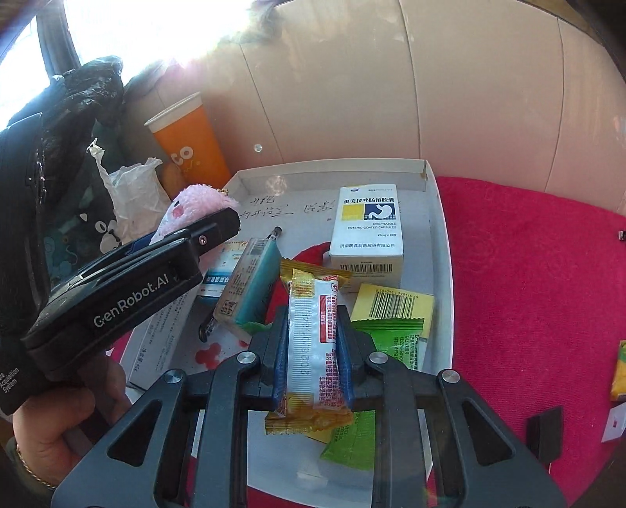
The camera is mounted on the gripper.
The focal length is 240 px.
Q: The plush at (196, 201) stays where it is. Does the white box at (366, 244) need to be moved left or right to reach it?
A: Left
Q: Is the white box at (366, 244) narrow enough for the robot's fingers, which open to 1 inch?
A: Nope
